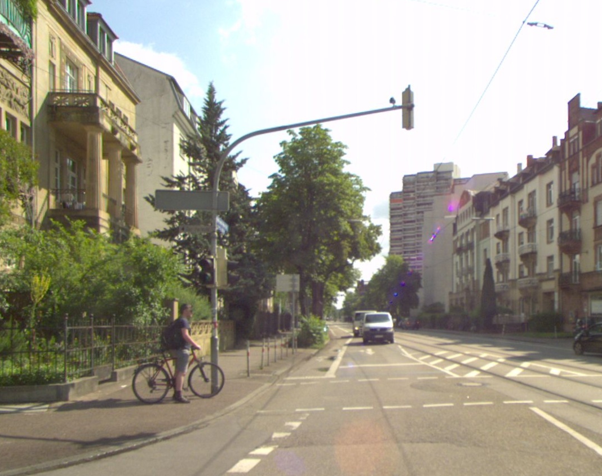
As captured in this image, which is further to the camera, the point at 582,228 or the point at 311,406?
the point at 582,228

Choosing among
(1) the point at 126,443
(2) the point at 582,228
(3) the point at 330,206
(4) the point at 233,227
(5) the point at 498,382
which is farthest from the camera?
(2) the point at 582,228

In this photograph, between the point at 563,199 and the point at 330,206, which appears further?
the point at 563,199

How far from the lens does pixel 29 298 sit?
15809mm

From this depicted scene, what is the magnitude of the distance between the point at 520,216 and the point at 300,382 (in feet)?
159

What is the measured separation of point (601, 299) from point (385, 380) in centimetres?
3892

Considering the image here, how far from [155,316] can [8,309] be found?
350cm

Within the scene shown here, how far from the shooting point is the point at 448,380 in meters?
11.9

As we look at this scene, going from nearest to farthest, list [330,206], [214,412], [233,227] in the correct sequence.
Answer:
[214,412]
[233,227]
[330,206]

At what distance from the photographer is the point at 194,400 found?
9.94 m

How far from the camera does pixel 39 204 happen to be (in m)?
21.2

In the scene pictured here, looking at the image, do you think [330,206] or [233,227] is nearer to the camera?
[233,227]

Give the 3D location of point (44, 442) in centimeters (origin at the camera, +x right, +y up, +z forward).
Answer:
(-343, -282, 731)

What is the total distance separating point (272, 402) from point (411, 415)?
3385mm

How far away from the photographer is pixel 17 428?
26.5 ft

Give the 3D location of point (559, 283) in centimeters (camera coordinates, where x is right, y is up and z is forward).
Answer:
(2281, -386, 4183)

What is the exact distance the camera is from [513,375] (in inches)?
489

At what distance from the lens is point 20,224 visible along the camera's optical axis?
19.8m

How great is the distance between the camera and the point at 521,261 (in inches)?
2117

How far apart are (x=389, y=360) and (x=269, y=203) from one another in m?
15.1

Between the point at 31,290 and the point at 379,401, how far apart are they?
8.80m

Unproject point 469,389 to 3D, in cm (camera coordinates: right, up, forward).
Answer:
(365, -322, 1021)

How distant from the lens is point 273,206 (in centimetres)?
2923
